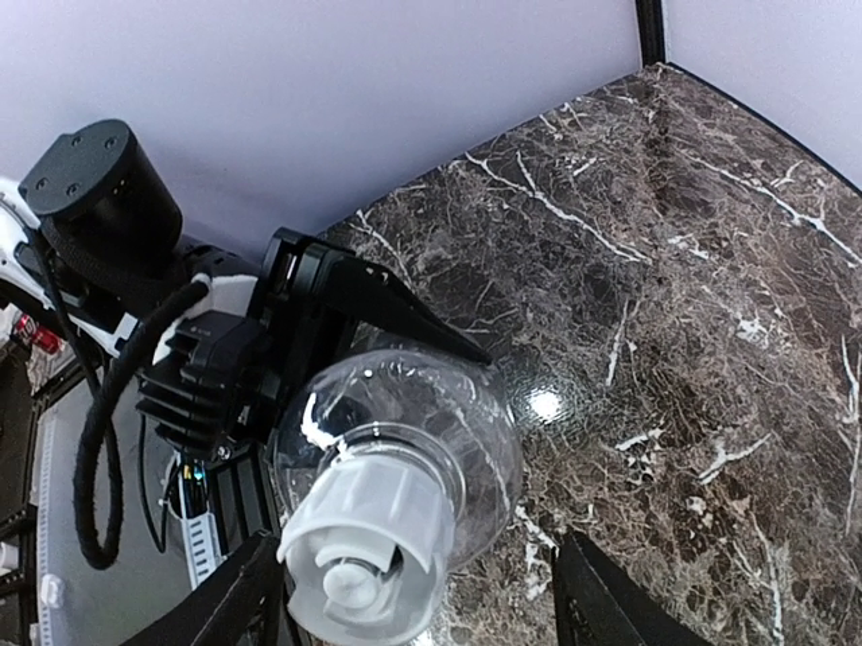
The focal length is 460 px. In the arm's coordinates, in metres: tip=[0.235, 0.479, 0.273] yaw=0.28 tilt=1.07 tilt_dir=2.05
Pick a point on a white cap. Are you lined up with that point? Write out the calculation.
White cap: pixel (367, 555)
Where the gripper would land if lowered vertically: (419, 558)
Gap right in the picture ≈ 0.001 m
Gap up in the picture ≈ -0.001 m
Picture right, in the arm's axes = (cos(yaw), sin(yaw)) = (cos(0.28), sin(0.28)) = (0.961, 0.276)
Picture up, in the arm's axes = (-sin(yaw), cos(yaw)) = (-0.276, 0.961)
Move = gap right × picture right + gap up × picture up = 0.001 × (0.961, 0.276) + (-0.001) × (-0.276, 0.961) = (0.001, -0.001) m
Goal = tip + move = (0.235, 0.479) + (0.001, -0.001) = (0.236, 0.478) m
Length of the move = √(0.001² + (-0.001)²) = 0.001 m
Lined up (within 0.02 m)? 0.001 < 0.02, so yes
